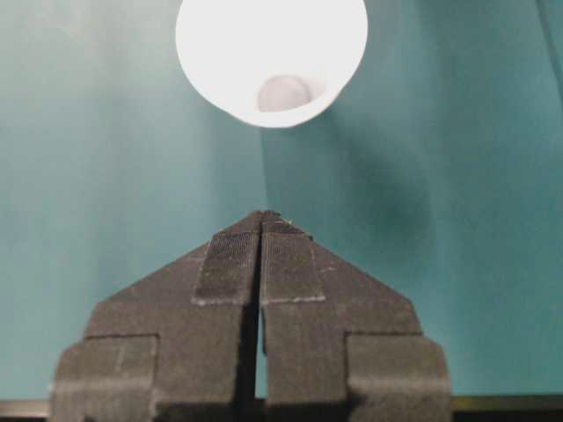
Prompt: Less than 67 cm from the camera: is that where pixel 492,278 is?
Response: Yes.

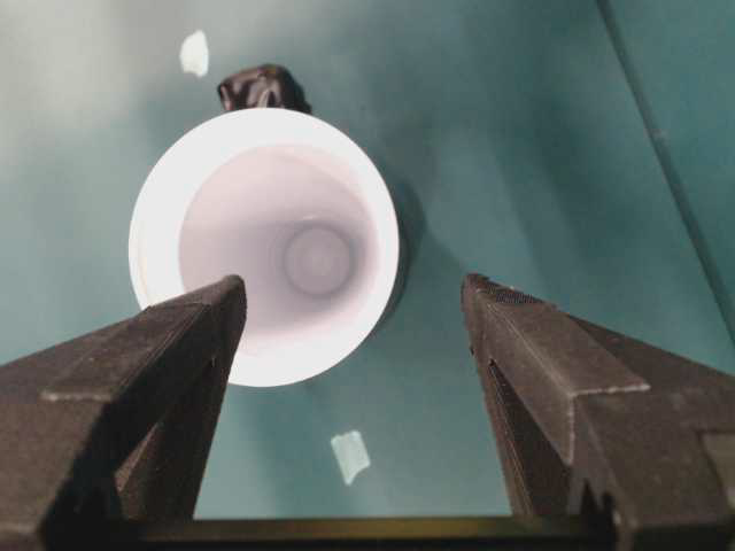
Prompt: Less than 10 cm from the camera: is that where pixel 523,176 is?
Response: No.

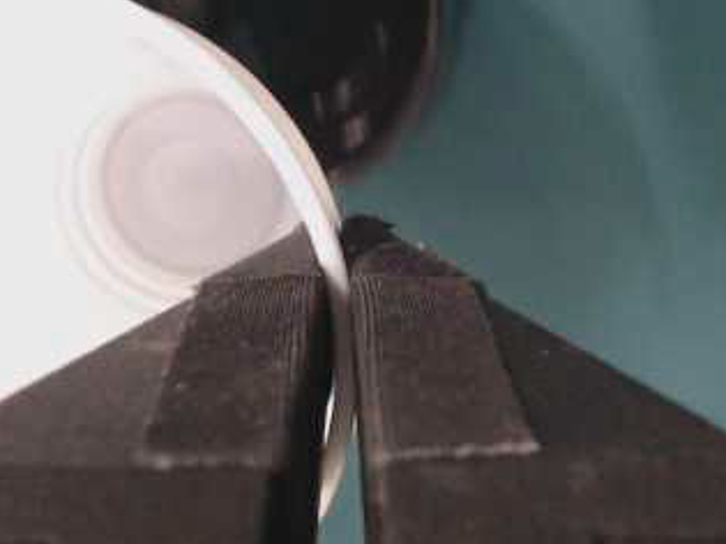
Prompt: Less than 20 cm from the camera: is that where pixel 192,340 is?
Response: Yes.

